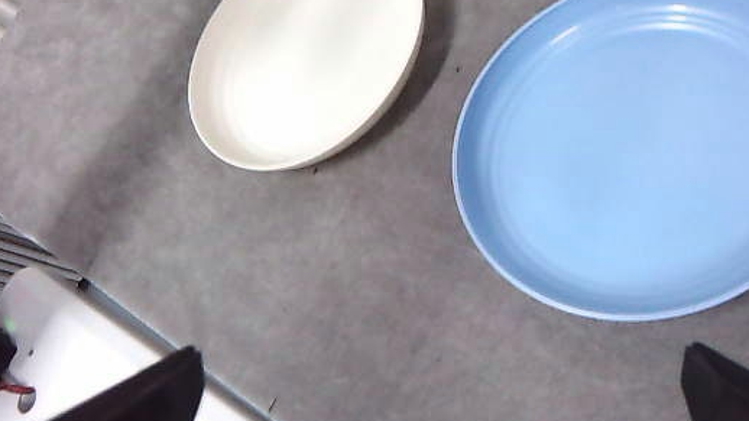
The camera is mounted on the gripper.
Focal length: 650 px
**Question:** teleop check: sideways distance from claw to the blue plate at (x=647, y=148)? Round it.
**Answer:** Right: 11 centimetres.

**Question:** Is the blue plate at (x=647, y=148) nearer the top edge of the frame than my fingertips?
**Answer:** Yes.

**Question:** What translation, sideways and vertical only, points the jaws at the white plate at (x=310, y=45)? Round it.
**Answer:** Left: 10 centimetres; up: 1 centimetre.

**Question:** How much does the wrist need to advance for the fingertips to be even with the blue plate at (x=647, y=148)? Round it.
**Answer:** 24 centimetres.

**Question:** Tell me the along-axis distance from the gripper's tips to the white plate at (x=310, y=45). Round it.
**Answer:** 41 centimetres.

